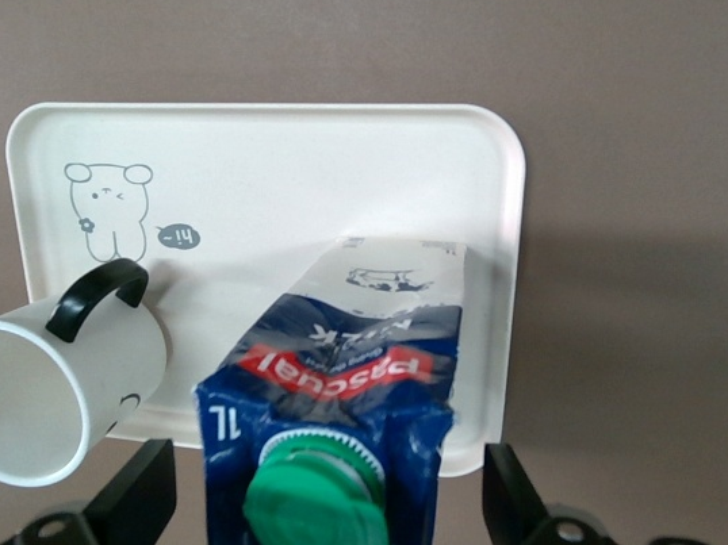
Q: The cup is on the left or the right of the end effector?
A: left
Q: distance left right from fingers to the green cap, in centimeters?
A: left 0.2 cm
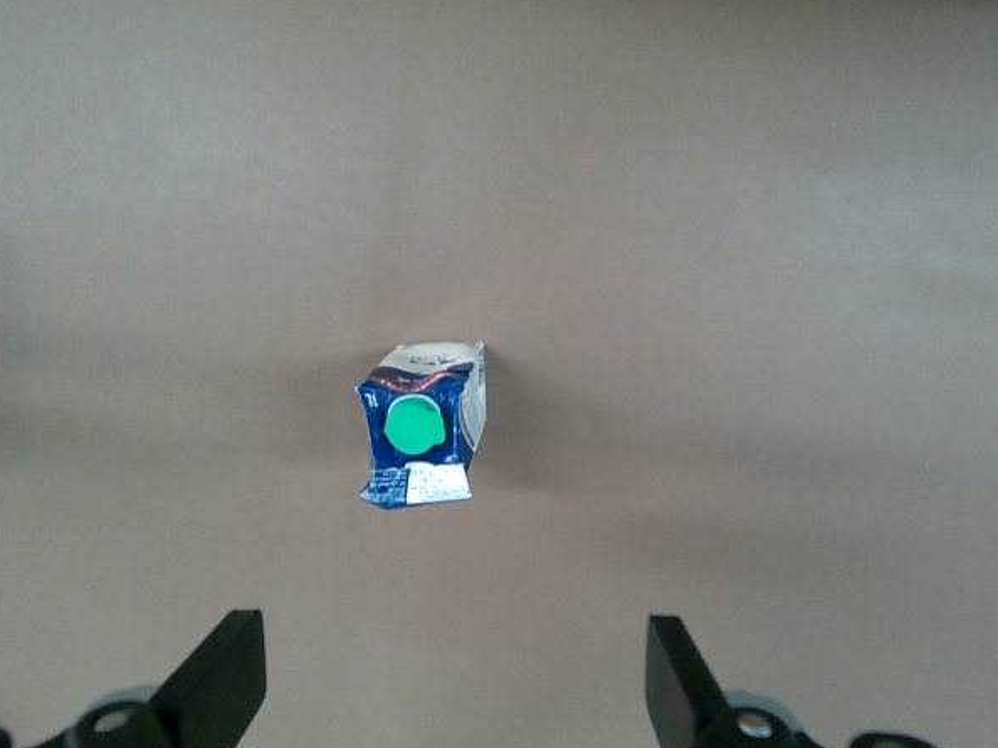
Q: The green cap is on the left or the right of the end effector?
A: left
